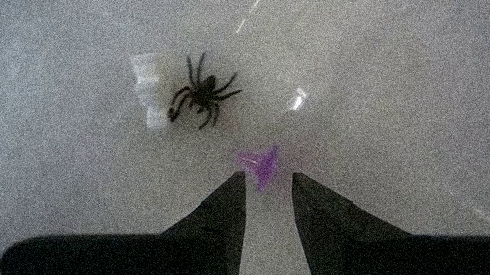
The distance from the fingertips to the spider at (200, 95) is 53 mm.
